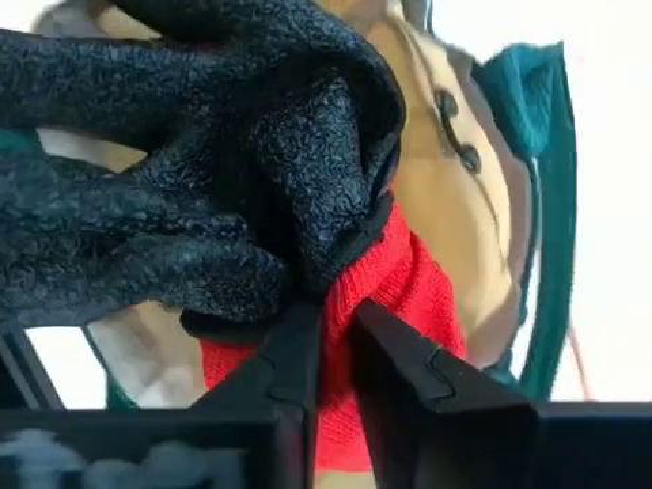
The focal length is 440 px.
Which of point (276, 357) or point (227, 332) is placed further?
point (227, 332)

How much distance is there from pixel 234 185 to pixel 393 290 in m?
0.05

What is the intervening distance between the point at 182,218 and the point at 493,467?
8.2 centimetres

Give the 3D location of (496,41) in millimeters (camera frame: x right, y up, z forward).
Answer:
(103, 123, 272)

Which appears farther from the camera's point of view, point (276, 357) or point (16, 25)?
point (16, 25)

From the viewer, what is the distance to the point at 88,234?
99 mm

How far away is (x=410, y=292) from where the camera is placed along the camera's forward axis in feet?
0.36

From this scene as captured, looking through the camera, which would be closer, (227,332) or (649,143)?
(227,332)

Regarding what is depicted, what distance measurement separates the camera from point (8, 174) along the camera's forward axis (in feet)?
0.31

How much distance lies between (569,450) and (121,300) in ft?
0.31

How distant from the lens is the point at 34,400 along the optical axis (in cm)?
26.7

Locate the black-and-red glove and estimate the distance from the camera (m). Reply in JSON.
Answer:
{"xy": [139, 177], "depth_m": 0.105}

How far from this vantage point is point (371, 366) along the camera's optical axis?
0.08 meters

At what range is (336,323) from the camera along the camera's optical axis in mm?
94

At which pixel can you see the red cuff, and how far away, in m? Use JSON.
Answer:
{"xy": [390, 294], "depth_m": 0.108}

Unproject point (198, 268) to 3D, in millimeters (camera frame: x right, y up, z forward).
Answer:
(-29, -5, 99)

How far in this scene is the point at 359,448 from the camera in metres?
0.10

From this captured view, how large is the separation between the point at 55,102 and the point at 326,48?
7.0 cm

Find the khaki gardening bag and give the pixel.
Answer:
(473,204)

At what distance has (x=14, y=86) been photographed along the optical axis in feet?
0.35
